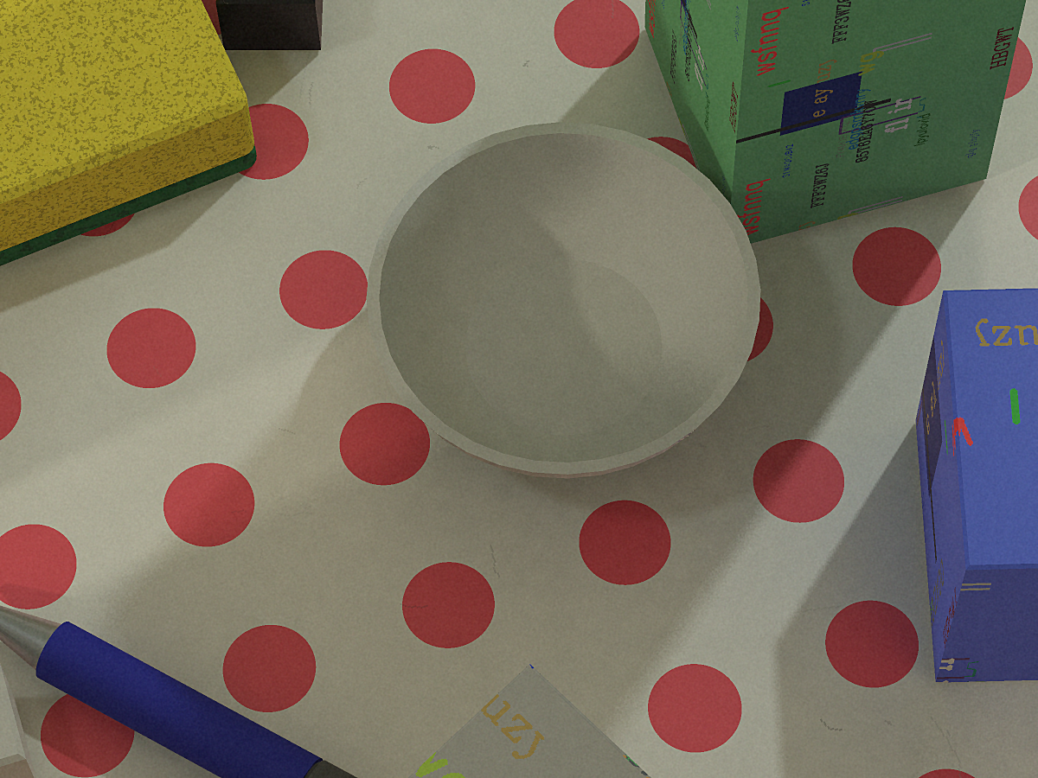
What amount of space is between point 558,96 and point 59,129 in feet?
0.417

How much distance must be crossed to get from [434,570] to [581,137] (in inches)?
4.32

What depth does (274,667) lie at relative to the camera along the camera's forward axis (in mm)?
811

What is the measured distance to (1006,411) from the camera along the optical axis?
759 millimetres

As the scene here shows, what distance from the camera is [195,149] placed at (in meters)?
0.848

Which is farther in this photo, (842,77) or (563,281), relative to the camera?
(563,281)

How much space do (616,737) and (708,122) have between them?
14.9cm

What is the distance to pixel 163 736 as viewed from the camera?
2.602 ft

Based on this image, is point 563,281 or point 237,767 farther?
point 563,281

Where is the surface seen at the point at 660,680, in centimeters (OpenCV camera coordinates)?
(3.3, 6.8, 80.9)

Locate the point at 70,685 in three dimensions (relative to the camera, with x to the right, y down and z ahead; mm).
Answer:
(-103, 68, 799)

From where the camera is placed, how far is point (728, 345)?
820 millimetres

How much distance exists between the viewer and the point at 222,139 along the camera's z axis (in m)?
0.849

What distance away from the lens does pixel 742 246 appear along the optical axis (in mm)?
821

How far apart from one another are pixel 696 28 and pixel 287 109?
4.61 inches

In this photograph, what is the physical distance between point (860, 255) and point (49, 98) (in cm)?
20.1

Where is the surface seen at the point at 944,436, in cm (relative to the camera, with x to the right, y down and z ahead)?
(9.5, 1.1, 77.8)

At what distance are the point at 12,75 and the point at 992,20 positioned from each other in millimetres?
237

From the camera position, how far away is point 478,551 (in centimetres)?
82.3

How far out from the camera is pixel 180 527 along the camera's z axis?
2.713ft
